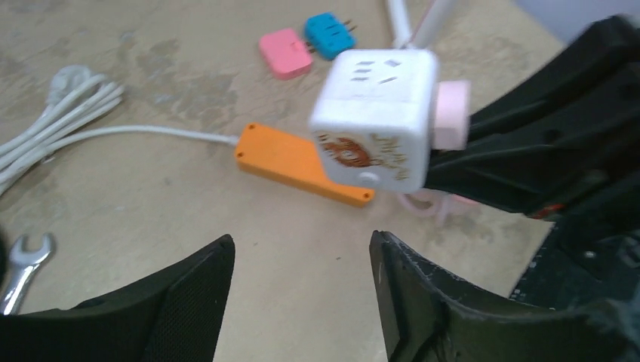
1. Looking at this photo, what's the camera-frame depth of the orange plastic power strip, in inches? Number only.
14.0
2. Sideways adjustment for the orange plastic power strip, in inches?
left 1.8
